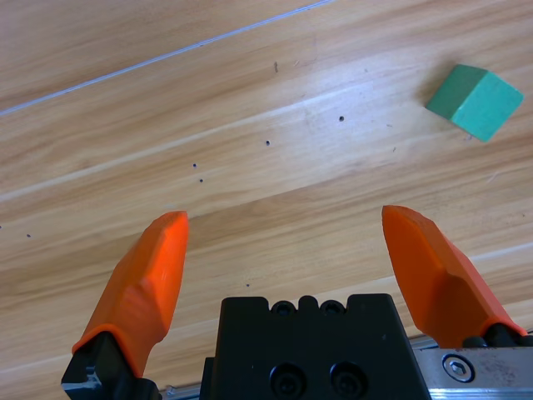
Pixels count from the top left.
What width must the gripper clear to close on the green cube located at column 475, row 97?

2.1 inches.

